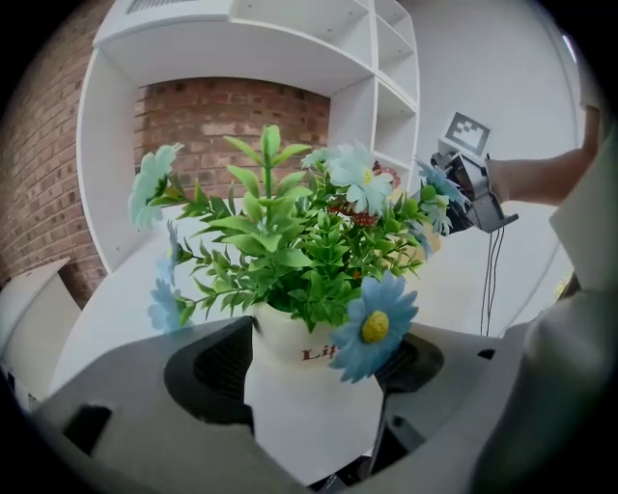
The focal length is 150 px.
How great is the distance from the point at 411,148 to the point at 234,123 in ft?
2.28

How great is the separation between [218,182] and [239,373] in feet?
1.96

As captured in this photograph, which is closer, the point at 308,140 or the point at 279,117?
the point at 279,117

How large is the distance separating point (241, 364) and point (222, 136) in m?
0.64

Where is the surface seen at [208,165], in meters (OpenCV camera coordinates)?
(-0.369, -0.292, 0.428)

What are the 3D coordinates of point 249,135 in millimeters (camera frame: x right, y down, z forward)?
(-226, -415, 449)

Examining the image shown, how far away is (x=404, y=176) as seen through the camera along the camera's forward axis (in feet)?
1.72

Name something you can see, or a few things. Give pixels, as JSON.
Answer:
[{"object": "white flower pot", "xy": [291, 339]}]

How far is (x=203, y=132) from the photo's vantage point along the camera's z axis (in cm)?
36.7

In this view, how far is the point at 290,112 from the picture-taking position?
46.9 centimetres

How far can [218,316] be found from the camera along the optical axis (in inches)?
6.05

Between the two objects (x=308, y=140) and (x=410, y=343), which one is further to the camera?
(x=308, y=140)

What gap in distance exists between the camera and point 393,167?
20.56 inches

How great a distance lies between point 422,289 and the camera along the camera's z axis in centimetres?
22.2

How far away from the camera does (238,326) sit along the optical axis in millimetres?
72

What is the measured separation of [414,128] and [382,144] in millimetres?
167

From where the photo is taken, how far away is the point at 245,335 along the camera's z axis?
7.7cm
